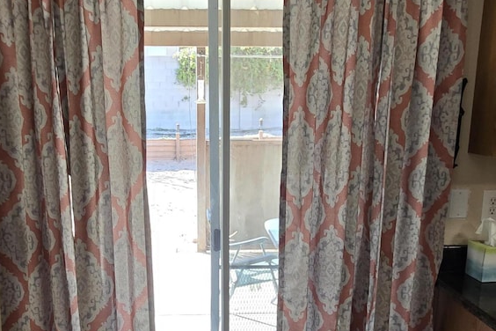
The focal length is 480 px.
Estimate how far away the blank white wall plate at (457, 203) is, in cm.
192.6
